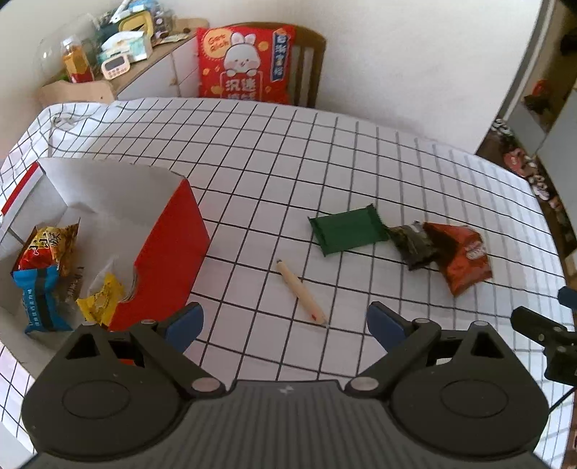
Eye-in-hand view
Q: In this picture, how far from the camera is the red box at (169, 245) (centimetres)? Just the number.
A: 21.4
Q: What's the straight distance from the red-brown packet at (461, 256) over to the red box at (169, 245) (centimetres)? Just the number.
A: 30.0
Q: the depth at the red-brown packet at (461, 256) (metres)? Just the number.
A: 0.259
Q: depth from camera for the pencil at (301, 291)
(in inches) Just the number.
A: 10.7
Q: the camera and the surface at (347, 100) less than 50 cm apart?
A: no
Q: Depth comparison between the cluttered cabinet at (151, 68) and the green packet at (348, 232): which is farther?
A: cluttered cabinet
